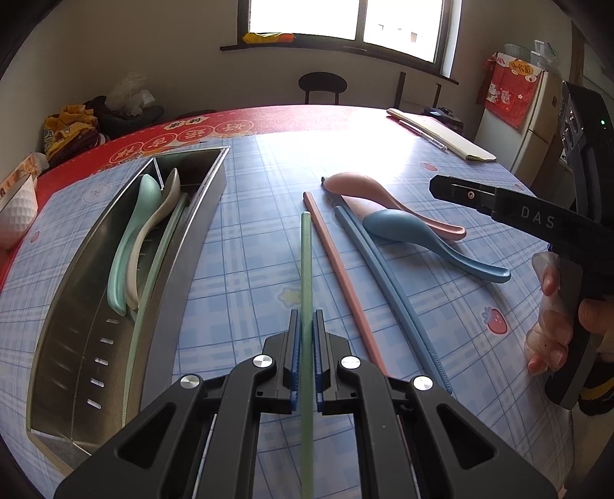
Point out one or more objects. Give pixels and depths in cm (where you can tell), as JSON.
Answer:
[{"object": "pen", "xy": [431, 139], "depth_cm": 38.8}, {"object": "white bowl", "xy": [15, 218]}, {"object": "cream spoon", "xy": [141, 232], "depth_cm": 15.1}, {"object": "pink chopstick", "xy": [338, 264], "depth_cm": 16.3}, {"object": "fridge", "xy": [537, 127]}, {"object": "blue spoon", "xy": [406, 230], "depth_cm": 17.8}]

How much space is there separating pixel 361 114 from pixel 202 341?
54.3cm

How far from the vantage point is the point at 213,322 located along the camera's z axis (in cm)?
13.4

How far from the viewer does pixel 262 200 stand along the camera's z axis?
217mm

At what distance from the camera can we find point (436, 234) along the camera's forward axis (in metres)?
0.198

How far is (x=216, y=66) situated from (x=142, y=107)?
16.17 inches

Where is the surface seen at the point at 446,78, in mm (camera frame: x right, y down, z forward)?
(975, -1221, 1068)

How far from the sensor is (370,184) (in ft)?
0.676

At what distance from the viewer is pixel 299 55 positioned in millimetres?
871

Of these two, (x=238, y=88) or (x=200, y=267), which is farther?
(x=238, y=88)

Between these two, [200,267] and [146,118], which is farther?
[146,118]

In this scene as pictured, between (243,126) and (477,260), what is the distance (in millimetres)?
404

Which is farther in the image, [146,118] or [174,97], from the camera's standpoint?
[174,97]

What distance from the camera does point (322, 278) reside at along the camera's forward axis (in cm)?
16.2

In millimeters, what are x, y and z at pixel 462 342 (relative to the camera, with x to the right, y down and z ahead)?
(109, 60, 129)

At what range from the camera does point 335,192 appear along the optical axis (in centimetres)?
21.5

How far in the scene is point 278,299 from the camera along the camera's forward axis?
5.84 inches

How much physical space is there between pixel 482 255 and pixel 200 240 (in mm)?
257
